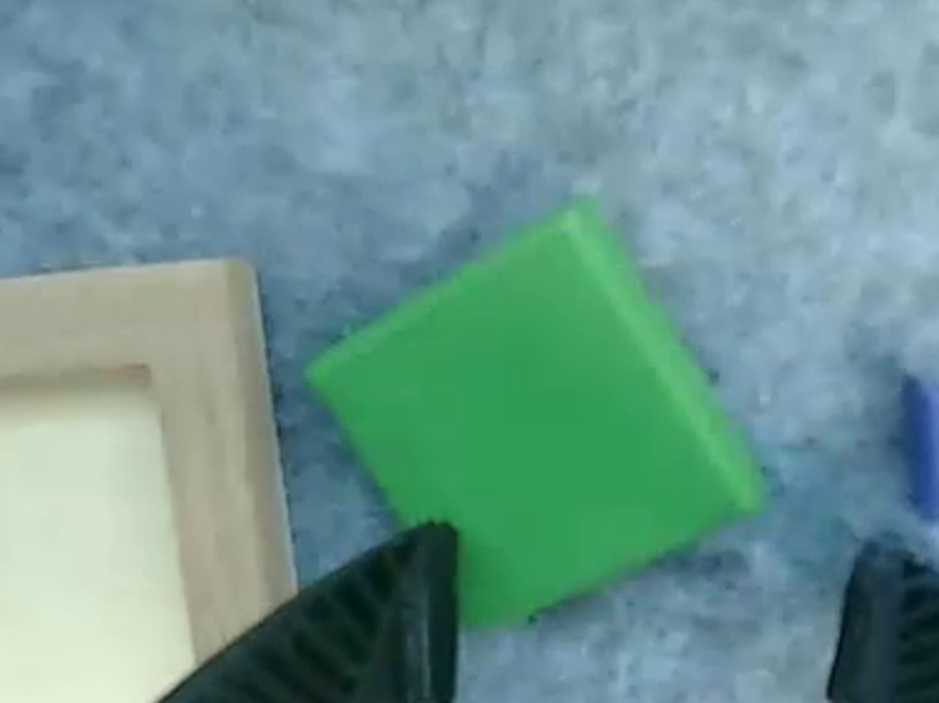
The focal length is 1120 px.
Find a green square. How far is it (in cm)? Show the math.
Pixel: (535, 403)
Opposite edges: (447, 280), (626, 573)
Size in the image = sqrt((626 - 447)^2 + (573 - 280)^2) = 343 px
Physical size ≈ 3.5 cm
Depth = focal length * physical size / size in the image = 1120 * 3.5 / 343 = 11.4 cm
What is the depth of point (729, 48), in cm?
11.7
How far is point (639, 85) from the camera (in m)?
0.118
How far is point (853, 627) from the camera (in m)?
0.108
